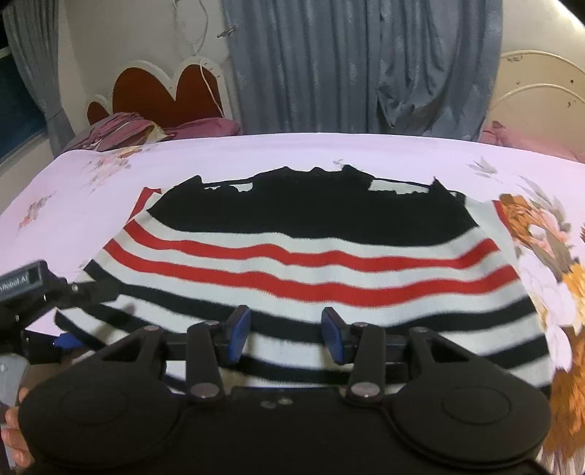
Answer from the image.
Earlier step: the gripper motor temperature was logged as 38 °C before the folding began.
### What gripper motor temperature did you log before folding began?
38 °C

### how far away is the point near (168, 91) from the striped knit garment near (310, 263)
About 176.5 centimetres.

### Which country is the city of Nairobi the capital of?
Kenya

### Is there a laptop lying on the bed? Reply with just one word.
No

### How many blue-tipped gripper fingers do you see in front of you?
I see two blue-tipped fingers.

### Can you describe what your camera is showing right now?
A striped garment in black, white and red is spread on a pale floral bedsheet in front of my black gripper, with grey-blue curtains in the background.

